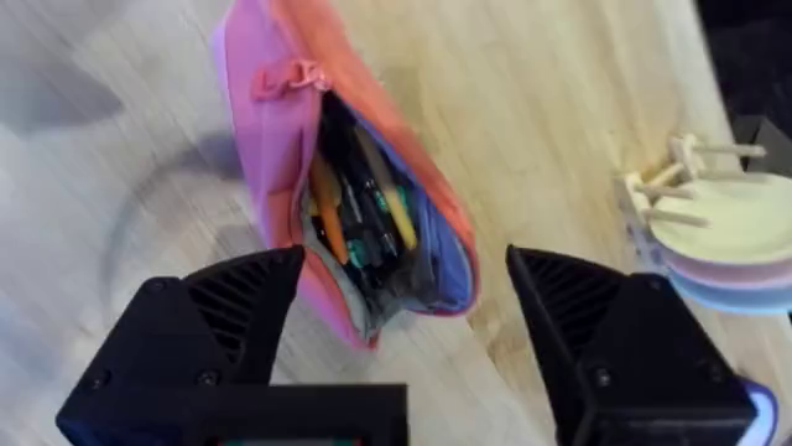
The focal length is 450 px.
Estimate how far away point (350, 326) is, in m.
0.25
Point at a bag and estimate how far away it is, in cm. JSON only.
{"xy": [306, 98], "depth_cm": 21.6}
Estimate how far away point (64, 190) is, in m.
0.27
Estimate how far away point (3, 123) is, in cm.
25.2
